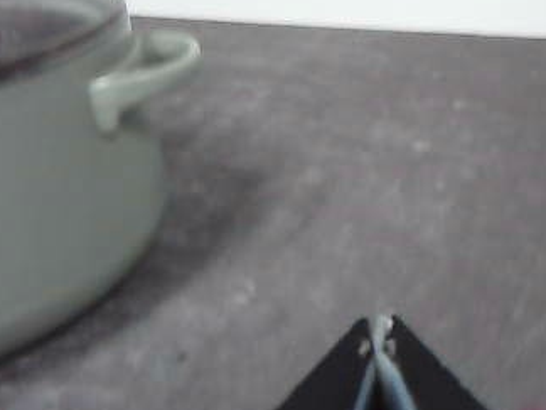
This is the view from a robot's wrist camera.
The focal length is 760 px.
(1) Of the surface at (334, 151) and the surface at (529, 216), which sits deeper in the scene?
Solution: The surface at (334, 151), it's more distant.
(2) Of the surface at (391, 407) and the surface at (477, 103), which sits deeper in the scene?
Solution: The surface at (477, 103), it's more distant.
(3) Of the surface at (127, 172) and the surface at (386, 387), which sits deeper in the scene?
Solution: The surface at (127, 172), it's more distant.
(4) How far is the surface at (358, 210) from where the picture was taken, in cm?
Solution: Roughly 46.4cm from the viewpoint.
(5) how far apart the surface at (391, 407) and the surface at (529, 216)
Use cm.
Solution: The distance is about 36.2cm.
